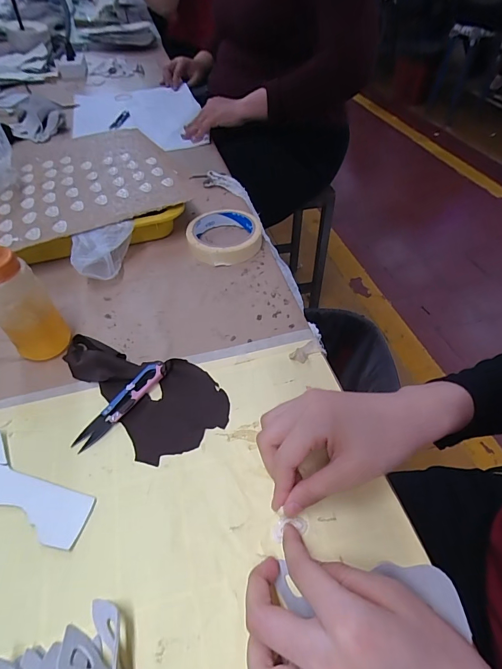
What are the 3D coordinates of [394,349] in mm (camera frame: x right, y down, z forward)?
(508, 51, 1305)

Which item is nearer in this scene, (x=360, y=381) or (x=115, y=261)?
(x=115, y=261)

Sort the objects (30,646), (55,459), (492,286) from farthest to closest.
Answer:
(492,286)
(55,459)
(30,646)

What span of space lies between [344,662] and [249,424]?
0.169 metres

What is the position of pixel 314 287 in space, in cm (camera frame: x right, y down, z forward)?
(23.1, -17.0, 134.2)

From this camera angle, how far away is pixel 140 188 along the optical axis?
501mm

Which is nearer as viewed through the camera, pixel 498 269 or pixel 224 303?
pixel 224 303

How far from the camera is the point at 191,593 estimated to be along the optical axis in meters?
0.241

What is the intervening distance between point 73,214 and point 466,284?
149.7cm

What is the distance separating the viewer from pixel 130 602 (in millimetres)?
239

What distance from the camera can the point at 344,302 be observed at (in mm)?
1525

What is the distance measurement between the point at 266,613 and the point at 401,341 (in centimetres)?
124.0

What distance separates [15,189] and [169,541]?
491mm

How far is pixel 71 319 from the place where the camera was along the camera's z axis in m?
0.395

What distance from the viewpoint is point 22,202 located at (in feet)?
1.594

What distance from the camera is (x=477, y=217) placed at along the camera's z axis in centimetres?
183.9

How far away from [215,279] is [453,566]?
0.392m

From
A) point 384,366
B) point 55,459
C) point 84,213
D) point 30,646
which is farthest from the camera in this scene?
point 384,366

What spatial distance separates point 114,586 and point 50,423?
147 millimetres

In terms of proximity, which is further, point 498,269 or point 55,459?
point 498,269

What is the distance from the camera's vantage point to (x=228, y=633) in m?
0.229

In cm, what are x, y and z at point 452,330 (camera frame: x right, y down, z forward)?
(72.6, -1.4, 133.5)

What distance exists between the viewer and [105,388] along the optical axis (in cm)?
34.3
